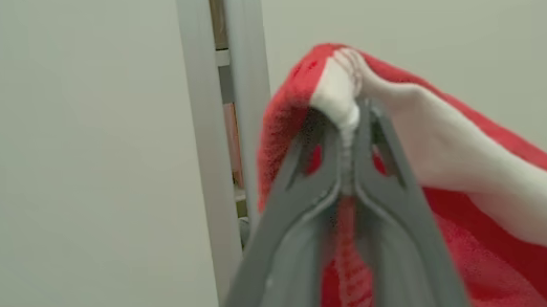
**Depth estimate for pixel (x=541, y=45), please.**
Its depth is about 26.3 in.

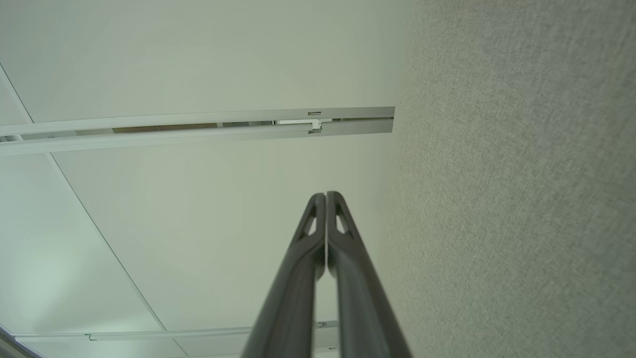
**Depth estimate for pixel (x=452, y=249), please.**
Its depth is about 9.4 in.

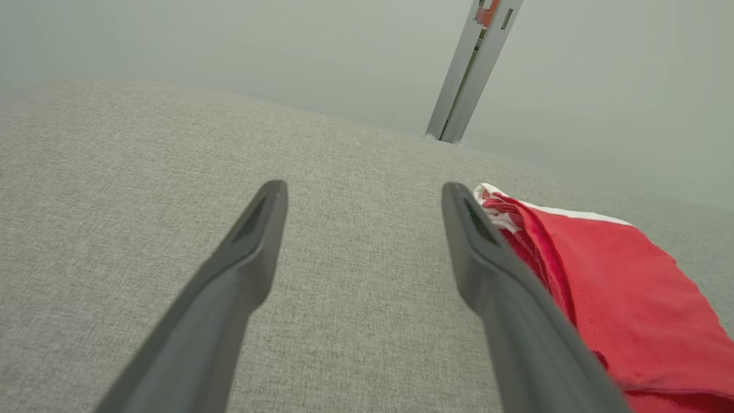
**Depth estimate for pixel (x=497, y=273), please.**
Its depth is about 3.1 in.

